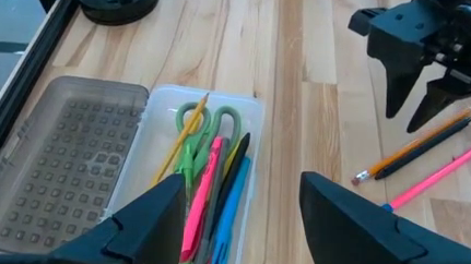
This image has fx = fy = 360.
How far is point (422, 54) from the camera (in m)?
0.270
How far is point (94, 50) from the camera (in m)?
0.516
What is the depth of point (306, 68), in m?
0.473
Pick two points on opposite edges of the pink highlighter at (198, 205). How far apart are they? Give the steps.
True size: about 13.2 cm
Opposite edges: (185, 261), (215, 138)
Size in the image = sqrt((215 - 185)^2 + (261 - 138)^2) = 127 px
